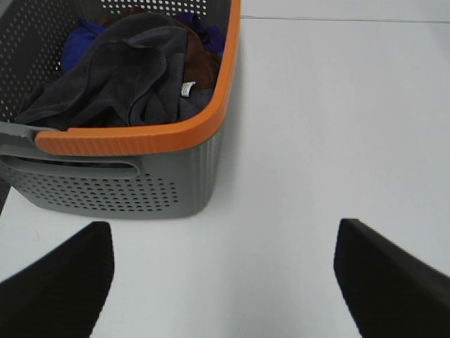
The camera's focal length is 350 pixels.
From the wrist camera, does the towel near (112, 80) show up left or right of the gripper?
I'm going with left.
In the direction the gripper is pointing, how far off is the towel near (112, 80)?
About 0.341 meters, forward only.
